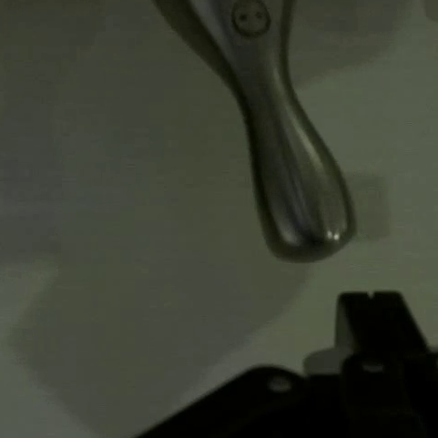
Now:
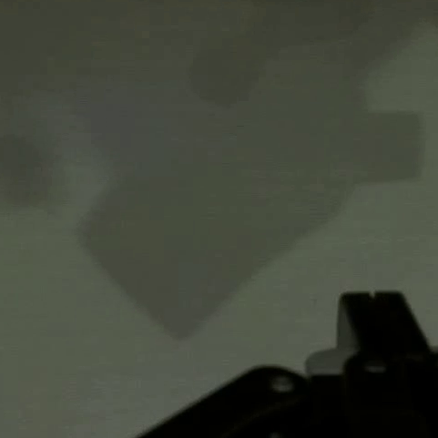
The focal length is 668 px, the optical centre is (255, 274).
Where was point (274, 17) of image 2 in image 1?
out of view
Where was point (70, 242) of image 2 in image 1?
out of view
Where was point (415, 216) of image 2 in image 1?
[176, 232]
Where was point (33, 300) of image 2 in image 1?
out of view
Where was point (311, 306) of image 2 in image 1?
[66, 344]
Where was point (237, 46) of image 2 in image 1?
out of view
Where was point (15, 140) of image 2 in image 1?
out of view
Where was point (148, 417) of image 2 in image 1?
out of view
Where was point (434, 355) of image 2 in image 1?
on the gripper
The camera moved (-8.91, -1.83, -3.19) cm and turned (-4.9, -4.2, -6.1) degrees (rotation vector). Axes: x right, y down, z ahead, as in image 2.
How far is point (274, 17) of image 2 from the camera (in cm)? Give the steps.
Same point in image 1: out of view, so can't triangulate
Estimated depth ≈ 31.7 cm
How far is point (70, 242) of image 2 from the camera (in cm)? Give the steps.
Same point in image 1: out of view, so can't triangulate
Estimated depth ≈ 31.3 cm
